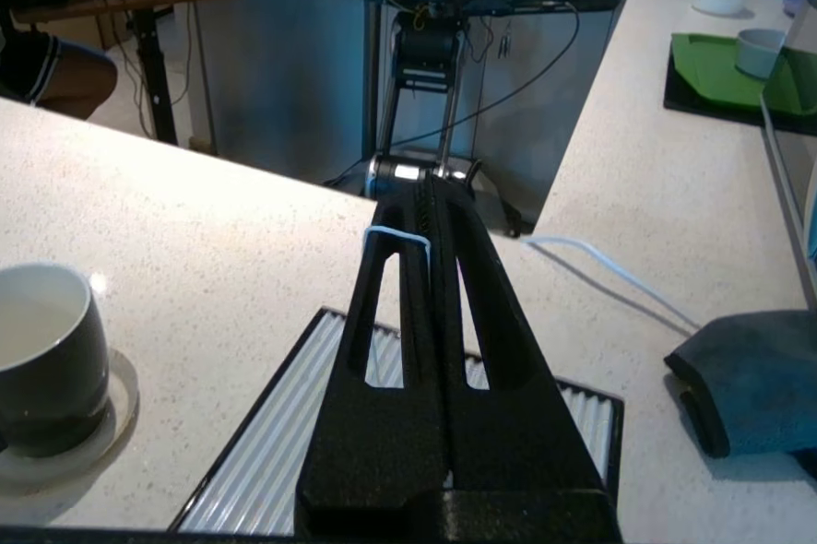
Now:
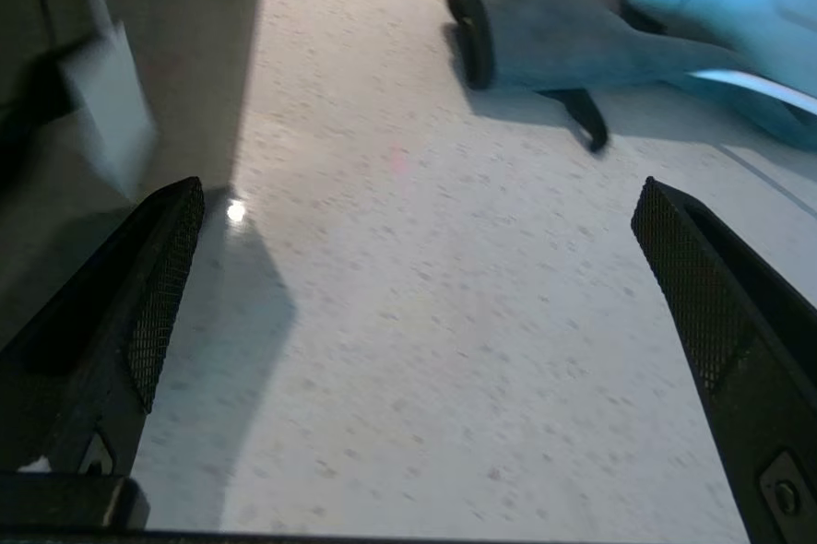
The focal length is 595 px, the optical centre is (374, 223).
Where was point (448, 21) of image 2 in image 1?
[667, 373]
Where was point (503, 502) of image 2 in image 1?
out of view
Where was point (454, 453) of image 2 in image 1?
out of view
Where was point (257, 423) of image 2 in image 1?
out of view
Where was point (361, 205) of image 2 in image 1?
out of view
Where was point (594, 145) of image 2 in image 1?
out of view
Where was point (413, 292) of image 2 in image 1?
out of view
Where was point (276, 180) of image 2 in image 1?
out of view
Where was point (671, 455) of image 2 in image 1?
out of view
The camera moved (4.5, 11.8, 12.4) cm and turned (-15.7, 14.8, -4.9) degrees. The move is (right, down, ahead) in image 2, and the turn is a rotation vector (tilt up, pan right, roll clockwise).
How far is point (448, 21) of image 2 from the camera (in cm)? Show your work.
Same point in image 1: (667, 373)
Lens distortion: small
With the camera's turn undone = (667, 373) rotated by (15.7, -14.8, 4.9) degrees = (482, 216)
Parallax in y = 216 - 21 = 195 px
Pixels from centre = 216 - 223 = -7 px
Depth = (focal length × move down - pixels from centre × move ahead) / parallax = (595 × 11.8 - (-7) × 12.4) / 195 = (7021 - (-86.8)) / 195 = 7107.8 / 195 = 36.5 cm
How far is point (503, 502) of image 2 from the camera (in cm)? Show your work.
Same point in image 1: out of view, so can't triangulate
Estimated depth ≈ 18.5 cm
